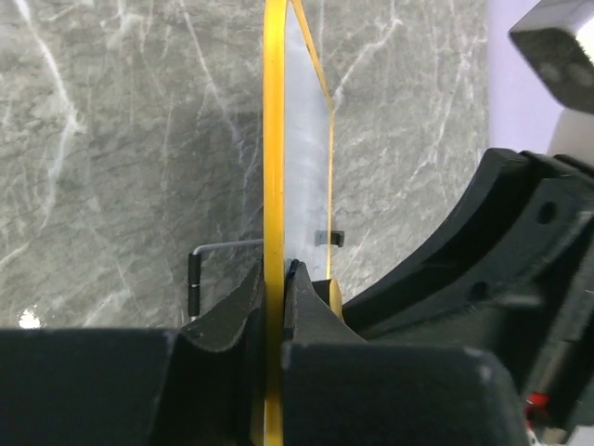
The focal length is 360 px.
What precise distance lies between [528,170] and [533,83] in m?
0.611

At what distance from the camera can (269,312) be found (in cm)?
9.2

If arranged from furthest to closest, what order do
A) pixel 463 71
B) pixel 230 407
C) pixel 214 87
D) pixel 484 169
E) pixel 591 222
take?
pixel 463 71
pixel 214 87
pixel 484 169
pixel 591 222
pixel 230 407

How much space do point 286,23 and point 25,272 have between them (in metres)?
0.239

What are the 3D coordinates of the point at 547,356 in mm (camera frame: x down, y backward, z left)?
(44, -120, -84)

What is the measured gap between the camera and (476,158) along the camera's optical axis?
624 mm

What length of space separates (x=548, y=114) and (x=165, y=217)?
646 mm

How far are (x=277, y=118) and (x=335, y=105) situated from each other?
1.013 feet

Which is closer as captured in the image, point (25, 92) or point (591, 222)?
point (591, 222)

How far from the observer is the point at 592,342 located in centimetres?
11.9

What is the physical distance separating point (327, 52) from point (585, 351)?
0.353 metres

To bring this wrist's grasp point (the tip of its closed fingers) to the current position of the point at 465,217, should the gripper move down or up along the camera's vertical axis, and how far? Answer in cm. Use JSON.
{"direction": "up", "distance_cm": 2.1}

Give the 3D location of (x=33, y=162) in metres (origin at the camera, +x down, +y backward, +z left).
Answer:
(-0.042, -0.239, 0.174)

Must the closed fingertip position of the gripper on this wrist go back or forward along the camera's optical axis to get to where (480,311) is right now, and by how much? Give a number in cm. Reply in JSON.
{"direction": "back", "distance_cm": 2.3}

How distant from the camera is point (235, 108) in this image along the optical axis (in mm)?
326

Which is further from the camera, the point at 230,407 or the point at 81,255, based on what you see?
the point at 81,255

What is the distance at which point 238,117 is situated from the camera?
0.330 metres

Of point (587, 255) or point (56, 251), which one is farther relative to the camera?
point (56, 251)

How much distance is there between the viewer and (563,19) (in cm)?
11.0

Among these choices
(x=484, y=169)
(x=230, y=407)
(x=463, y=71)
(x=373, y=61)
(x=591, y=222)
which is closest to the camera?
(x=230, y=407)

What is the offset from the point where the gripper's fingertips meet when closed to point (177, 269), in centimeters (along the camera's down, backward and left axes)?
(2.1, -16.2, 9.5)

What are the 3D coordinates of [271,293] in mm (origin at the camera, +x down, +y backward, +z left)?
(21, -111, 7)

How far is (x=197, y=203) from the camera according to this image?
315 millimetres

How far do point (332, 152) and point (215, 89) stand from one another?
0.493 ft

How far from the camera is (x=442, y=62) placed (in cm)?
52.2

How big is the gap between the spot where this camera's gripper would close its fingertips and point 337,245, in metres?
0.247

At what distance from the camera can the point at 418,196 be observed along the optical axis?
0.525 metres
